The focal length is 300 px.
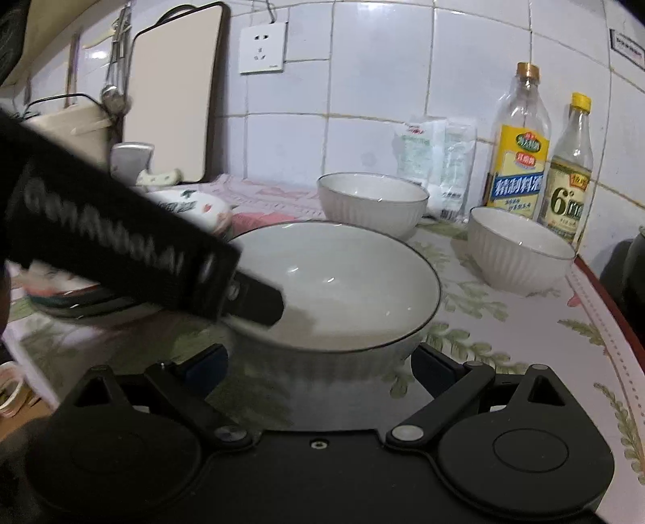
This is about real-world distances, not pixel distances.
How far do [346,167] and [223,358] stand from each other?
1.325 feet

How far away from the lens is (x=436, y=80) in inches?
13.15

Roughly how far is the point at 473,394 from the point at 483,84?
17.06 inches

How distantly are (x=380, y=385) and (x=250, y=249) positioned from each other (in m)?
0.105

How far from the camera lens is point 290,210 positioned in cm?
39.1

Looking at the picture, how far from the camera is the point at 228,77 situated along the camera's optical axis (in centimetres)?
42.9

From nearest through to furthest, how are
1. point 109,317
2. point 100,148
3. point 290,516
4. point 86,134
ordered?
point 290,516 → point 109,317 → point 86,134 → point 100,148

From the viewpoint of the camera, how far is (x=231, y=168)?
1.709 feet

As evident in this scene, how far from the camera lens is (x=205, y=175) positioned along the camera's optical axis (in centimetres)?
48.0

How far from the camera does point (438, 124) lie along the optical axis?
350 mm

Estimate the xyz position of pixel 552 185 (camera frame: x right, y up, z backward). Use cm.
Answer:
(32.1, 12.8, -30.3)

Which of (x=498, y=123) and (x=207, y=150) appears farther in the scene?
(x=207, y=150)

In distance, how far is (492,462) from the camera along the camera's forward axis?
1.67 inches

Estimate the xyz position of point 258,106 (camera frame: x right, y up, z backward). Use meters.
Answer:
(-0.101, 0.295, -0.444)

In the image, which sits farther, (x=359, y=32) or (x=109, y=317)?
(x=359, y=32)

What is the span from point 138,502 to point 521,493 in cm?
6.4

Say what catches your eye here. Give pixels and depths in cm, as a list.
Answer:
- cutting board [173, 97]: 43.8 cm
- cleaver [133, 159]: 50.6 cm

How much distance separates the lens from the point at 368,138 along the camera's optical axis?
41.5 centimetres
